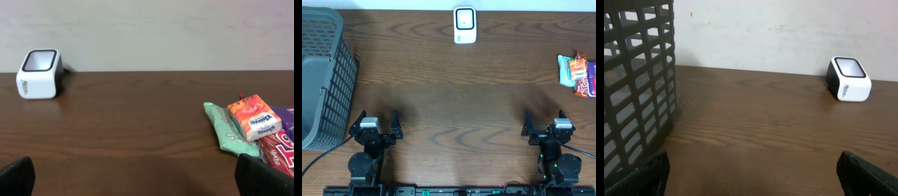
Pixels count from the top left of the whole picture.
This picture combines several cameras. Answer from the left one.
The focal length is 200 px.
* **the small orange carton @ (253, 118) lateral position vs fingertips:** 190 mm right
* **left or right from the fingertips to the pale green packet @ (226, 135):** Right
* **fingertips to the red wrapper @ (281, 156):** 283 mm
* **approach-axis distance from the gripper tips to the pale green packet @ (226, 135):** 198 mm
